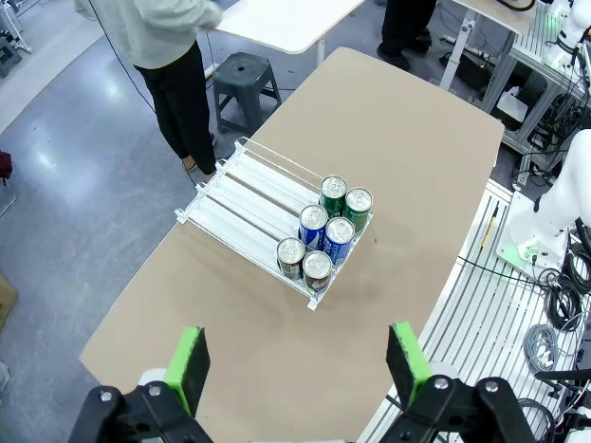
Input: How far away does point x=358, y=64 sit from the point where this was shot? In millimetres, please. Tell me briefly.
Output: Point x=358, y=64 appears at a camera distance of 993 millimetres.
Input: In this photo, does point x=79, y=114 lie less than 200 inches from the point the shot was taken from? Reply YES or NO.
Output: YES
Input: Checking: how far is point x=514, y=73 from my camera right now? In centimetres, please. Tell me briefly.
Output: From the lens, point x=514, y=73 is about 181.2 centimetres away.
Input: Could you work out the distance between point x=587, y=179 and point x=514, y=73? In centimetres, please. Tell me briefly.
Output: Point x=587, y=179 and point x=514, y=73 sit about 175.6 centimetres from each other.
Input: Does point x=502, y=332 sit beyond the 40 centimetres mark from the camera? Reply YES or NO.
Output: YES
